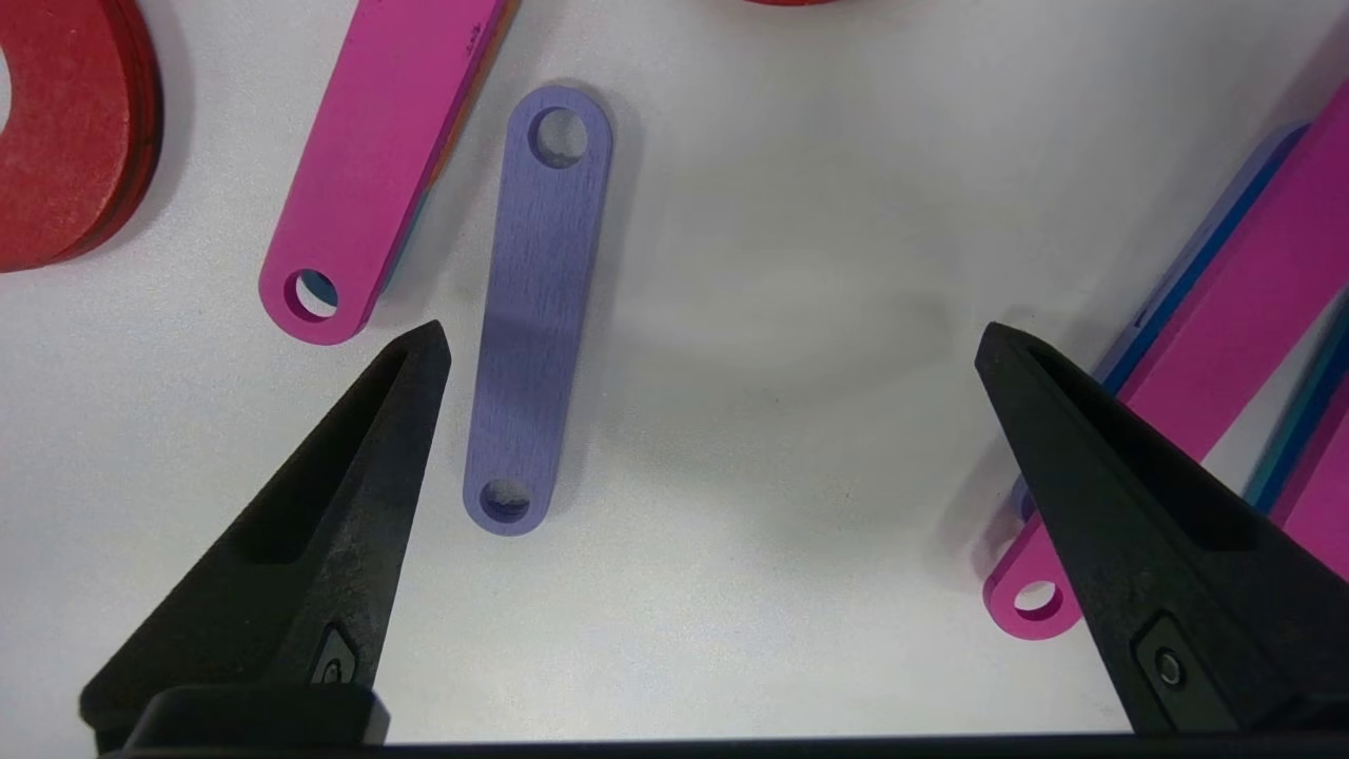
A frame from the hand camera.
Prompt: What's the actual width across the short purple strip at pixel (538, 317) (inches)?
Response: 0.8in.

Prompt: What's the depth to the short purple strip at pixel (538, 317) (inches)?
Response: 5.1in.

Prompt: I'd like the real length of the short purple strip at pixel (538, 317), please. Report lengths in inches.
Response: 3.5in.

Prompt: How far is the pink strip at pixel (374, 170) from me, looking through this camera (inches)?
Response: 4.6in.

